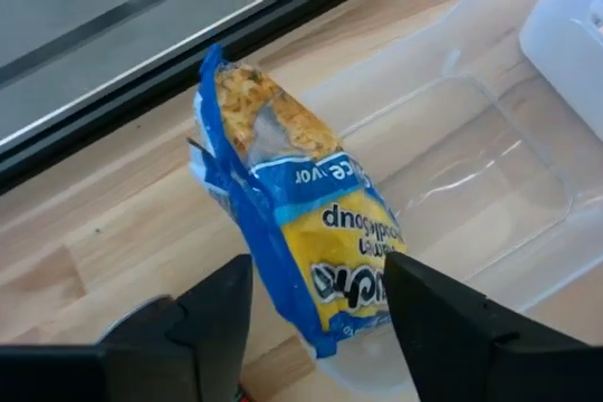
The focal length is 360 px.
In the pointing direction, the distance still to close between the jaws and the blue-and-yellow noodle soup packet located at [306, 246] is 1.6 cm.
